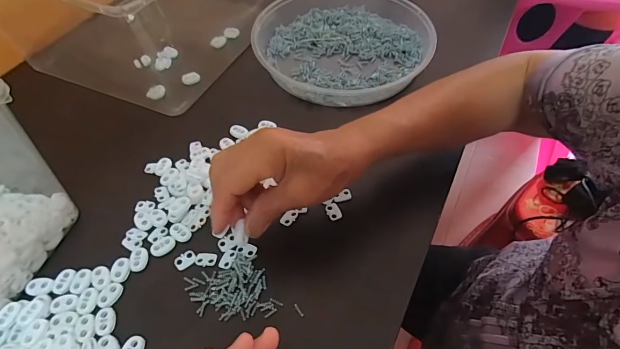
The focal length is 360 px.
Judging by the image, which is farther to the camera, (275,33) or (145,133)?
(275,33)

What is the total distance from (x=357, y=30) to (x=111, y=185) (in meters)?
0.38

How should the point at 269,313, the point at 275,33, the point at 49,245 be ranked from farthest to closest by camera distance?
1. the point at 275,33
2. the point at 49,245
3. the point at 269,313

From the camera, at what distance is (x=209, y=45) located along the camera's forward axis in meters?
0.54

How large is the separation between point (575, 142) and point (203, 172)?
13.33 inches

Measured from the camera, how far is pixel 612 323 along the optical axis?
0.21 meters

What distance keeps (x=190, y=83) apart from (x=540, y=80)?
393mm

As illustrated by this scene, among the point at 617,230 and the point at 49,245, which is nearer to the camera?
the point at 617,230

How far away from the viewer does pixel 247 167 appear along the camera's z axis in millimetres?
251

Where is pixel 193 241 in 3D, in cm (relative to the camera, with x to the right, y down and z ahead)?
(-11.0, 6.4, 33.8)

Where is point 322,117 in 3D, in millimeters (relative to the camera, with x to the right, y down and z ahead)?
(16, -70, 447)

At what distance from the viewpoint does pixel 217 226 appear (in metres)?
0.27

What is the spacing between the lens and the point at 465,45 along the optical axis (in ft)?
2.09

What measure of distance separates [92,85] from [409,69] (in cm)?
41.5

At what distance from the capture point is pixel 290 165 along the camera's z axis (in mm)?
254

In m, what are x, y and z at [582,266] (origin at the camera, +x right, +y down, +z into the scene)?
(0.197, 0.067, 0.248)

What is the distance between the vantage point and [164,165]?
0.39 m

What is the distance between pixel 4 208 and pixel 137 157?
0.12 meters

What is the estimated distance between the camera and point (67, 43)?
1.743ft

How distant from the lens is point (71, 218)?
0.35 metres

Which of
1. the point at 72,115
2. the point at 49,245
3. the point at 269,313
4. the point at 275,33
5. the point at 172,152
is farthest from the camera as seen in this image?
the point at 275,33

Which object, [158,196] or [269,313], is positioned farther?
[158,196]

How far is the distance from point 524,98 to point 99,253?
0.41m
